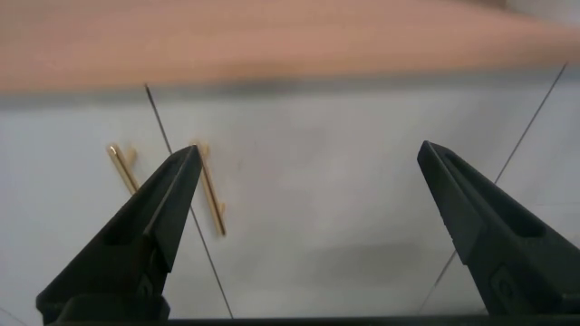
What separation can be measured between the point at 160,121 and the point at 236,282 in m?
0.341

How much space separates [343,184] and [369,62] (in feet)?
0.504

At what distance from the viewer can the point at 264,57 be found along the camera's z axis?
0.784 ft

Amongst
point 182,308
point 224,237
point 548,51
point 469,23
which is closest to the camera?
point 548,51

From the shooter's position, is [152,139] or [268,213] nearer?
[152,139]

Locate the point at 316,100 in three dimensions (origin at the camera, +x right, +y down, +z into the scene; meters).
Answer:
(0.026, -0.062, 0.269)

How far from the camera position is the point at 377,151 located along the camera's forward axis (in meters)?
0.321

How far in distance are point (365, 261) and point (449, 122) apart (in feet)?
0.920

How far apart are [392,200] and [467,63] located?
0.189 metres

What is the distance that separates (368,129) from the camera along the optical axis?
0.298 meters

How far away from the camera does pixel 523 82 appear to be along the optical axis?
0.274 metres

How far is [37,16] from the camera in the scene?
36.2cm

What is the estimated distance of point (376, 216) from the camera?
40.6 centimetres

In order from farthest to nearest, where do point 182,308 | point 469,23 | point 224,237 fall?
1. point 182,308
2. point 224,237
3. point 469,23

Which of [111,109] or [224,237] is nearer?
[111,109]

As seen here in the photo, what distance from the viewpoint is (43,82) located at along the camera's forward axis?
23.2cm

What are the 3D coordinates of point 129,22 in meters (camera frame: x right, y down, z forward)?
(-0.185, -0.169, 0.337)

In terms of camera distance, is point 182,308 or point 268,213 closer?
point 268,213

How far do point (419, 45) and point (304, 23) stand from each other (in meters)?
0.128

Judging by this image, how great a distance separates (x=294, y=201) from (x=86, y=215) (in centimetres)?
25.8

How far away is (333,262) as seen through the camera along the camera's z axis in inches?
19.13

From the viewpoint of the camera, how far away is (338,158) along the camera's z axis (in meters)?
0.323

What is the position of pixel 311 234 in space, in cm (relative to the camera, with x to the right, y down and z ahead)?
(3.2, 9.7, 42.5)
